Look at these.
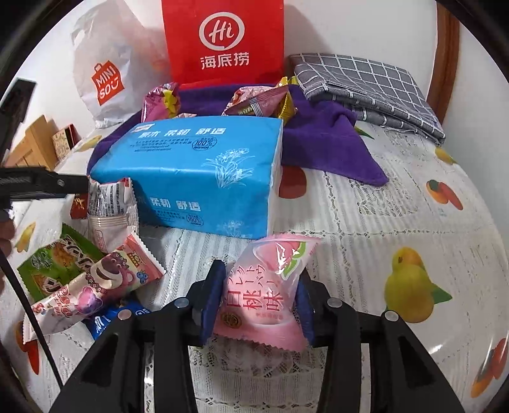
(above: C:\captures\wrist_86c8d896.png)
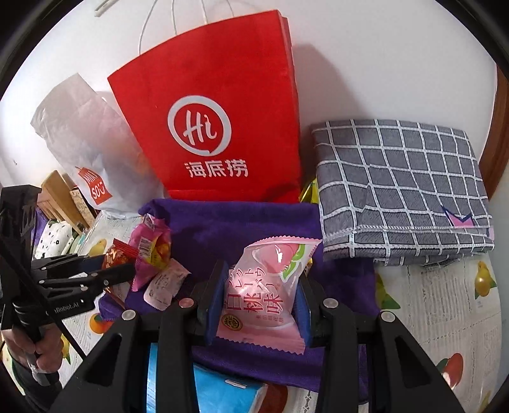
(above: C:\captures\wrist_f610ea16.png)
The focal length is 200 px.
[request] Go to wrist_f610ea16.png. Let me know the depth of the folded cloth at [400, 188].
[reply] It's about 21.4 cm away.
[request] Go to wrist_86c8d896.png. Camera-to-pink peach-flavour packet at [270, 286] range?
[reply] About 9.5 cm from the camera.
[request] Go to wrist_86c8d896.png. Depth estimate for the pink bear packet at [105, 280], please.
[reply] The pink bear packet at [105, 280] sits about 8.7 cm away.
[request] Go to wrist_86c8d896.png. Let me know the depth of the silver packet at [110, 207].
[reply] 11.1 cm, roughly.
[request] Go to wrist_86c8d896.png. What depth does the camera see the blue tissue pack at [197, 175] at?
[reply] Close to 10.6 cm.
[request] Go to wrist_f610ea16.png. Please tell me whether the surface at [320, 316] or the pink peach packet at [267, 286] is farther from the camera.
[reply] The pink peach packet at [267, 286] is the farther one.
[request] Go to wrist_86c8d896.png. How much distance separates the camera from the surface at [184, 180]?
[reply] Its depth is about 10.9 cm.
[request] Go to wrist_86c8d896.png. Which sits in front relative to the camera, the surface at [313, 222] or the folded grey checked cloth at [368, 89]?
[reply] The surface at [313, 222] is closer.
